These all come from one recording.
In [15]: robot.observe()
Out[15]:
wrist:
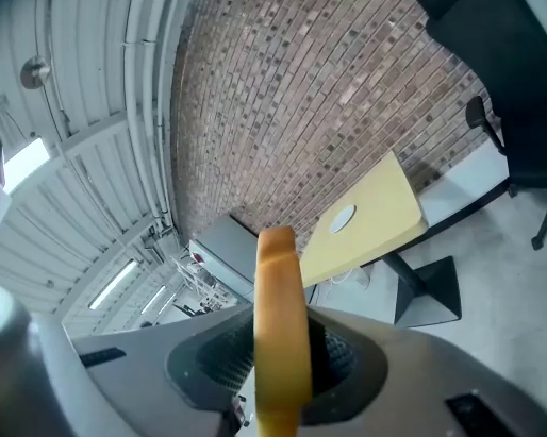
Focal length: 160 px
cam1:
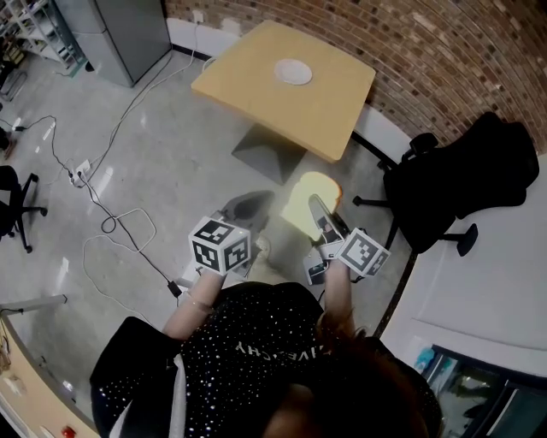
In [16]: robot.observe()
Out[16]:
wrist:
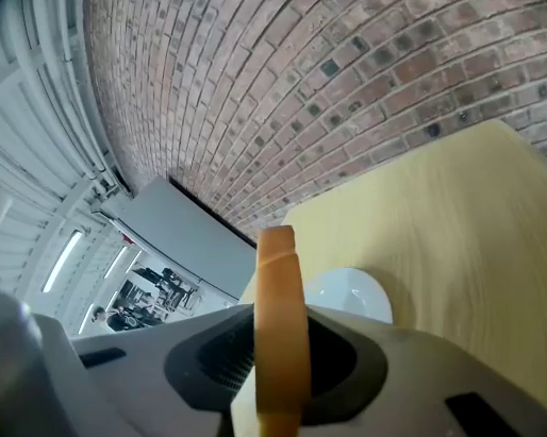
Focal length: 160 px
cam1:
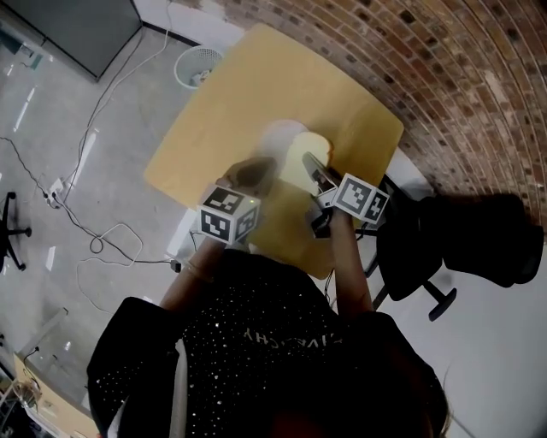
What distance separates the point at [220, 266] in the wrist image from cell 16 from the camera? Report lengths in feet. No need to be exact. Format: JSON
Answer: {"answer_ft": 5}
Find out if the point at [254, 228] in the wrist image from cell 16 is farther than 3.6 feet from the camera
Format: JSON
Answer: {"answer": true}
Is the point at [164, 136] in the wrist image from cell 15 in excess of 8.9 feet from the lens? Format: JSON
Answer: {"answer": false}
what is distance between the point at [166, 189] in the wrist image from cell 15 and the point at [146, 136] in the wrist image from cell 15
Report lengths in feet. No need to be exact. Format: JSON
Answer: {"answer_ft": 3}
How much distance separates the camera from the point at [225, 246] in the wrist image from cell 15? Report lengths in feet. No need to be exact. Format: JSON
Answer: {"answer_ft": 6}
